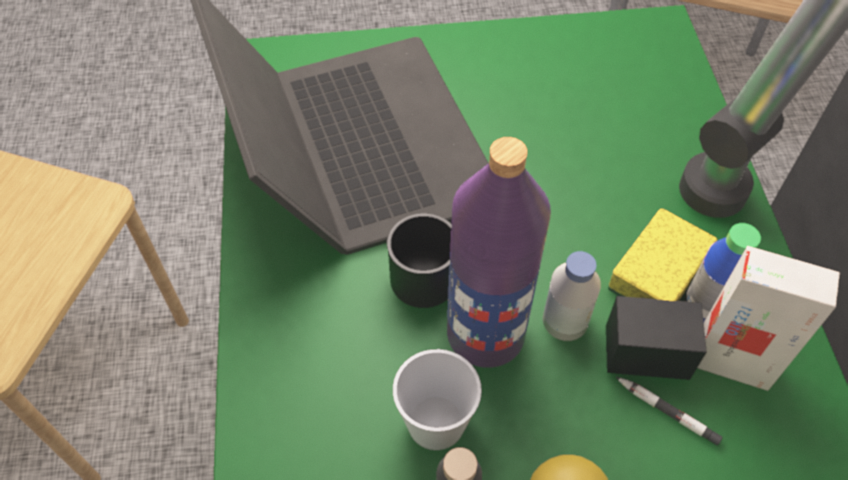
Input: Depth of the laptop at pixel (345, 133) from the viewer in cm? Use a full sentence.
Output: The camera sees the laptop at pixel (345, 133) at a depth of 108.9 cm.
Input: distance camera the cup at pixel (436, 397)
Measure in cm. Use a full sentence.
Output: The camera sees the cup at pixel (436, 397) at a depth of 89.0 cm.
Input: Please compute the straight-line distance between the laptop at pixel (345, 133) and the cup at pixel (436, 397). Measure in cm. Use a full sentence.
Output: As the crow flies, the laptop at pixel (345, 133) to the cup at pixel (436, 397) is 38.3 cm.
Input: Estimate depth: the box at pixel (655, 338). Measure in cm. Use a full sentence.
Output: The range from the camera to the box at pixel (655, 338) is 85.9 cm.
Input: Please report the distance between the lens and the point at (761, 116). Measure in cm. Use a full sentence.
Output: Looking through the camera, the point at (761, 116) is about 89.2 cm away.
Input: please estimate depth for the point at (162, 396)
Measure in cm. Use a full sentence.
Output: From the look of it, the point at (162, 396) is 178.4 cm from the camera.
